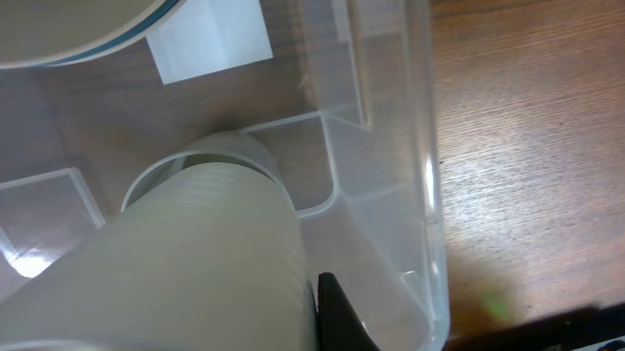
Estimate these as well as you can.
### How much distance separates the camera from pixel (42, 51), in centimeters? Answer in JSON.
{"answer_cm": 12.8}

### Give me the depth of pixel (470, 97). [centimeters] Answer in JSON.
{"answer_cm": 23.8}

### State how much farther from the camera pixel (439, 158) is than pixel (407, 18). [centimeters] Answer in JSON.
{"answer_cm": 3.8}

### How far away from the viewer does pixel (215, 15) sit, in centimeters? Answer in JSON.
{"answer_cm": 19.5}

### From where this photo was taken, how far away is pixel (395, 179), in centimeters? Answer in JSON.
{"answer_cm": 25.4}

### Tell me the distance from the viewpoint to pixel (36, 82). [centimeters] Answer in JSON.
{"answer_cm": 19.9}

